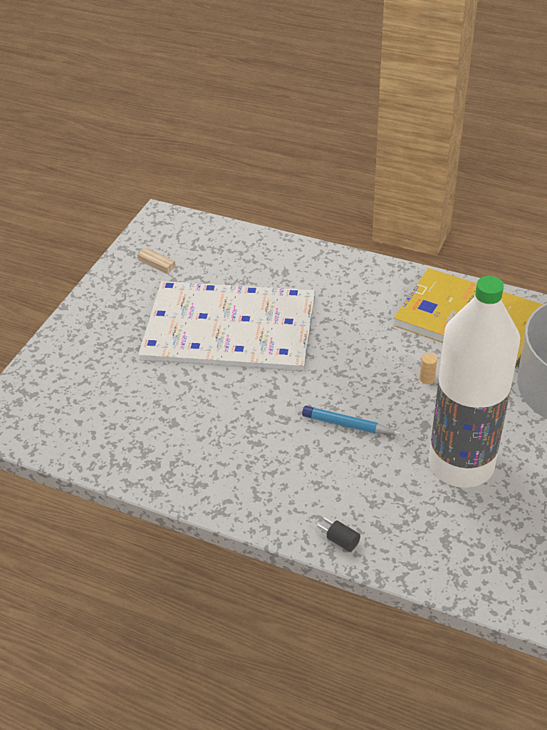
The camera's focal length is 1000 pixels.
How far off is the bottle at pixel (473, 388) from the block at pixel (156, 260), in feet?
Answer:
2 feet
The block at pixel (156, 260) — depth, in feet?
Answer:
5 feet
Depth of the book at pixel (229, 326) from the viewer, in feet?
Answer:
5 feet
